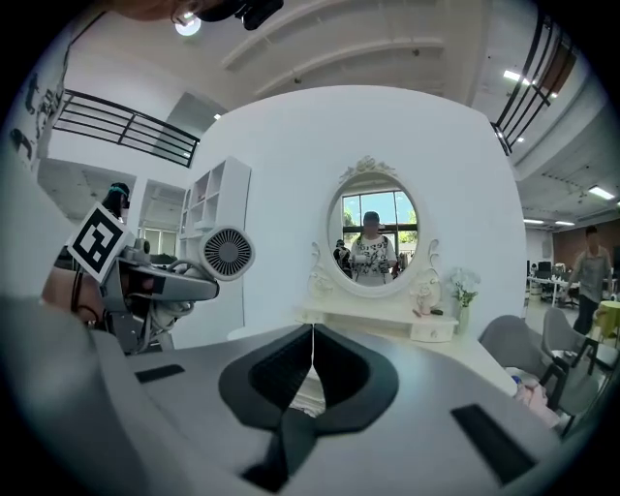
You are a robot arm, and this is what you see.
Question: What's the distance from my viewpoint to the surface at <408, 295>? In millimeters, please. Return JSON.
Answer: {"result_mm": 565}

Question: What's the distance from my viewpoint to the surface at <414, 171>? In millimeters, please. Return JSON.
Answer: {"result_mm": 579}

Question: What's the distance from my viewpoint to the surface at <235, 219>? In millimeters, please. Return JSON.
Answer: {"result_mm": 1092}

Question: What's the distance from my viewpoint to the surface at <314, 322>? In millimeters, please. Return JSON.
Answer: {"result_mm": 643}

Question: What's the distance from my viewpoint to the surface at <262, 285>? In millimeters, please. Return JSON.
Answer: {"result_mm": 1011}

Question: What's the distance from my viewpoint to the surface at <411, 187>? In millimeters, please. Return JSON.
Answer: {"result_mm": 581}

